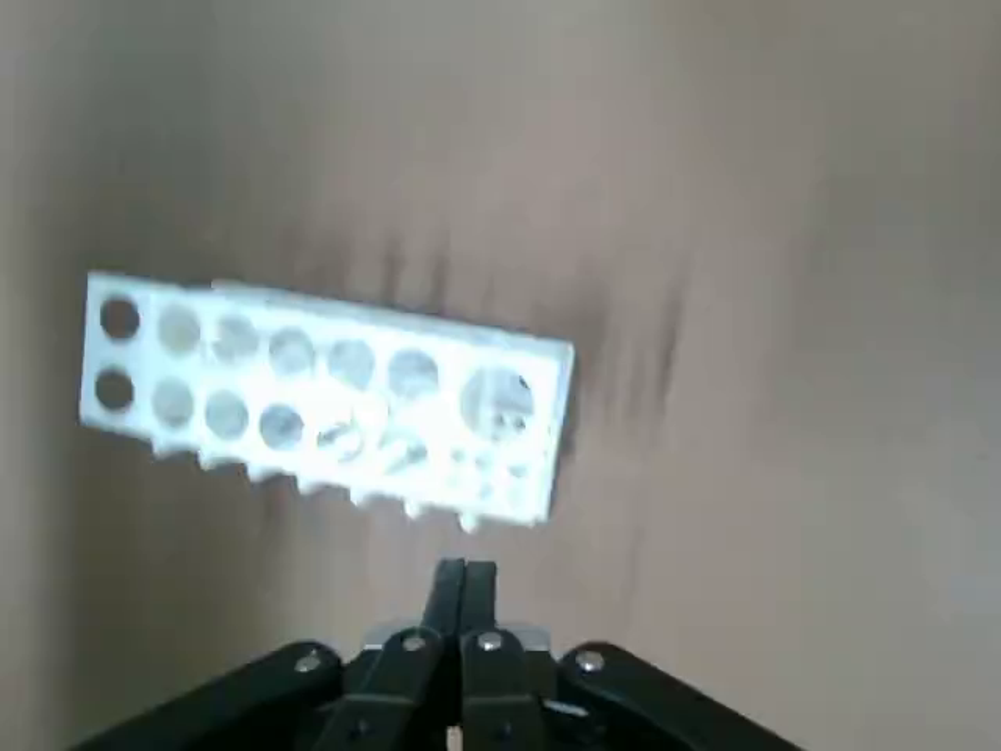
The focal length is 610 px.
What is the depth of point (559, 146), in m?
0.323
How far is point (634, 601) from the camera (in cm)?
34.1
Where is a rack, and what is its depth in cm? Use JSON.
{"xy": [322, 393], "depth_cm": 25.8}
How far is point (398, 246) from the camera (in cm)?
34.5
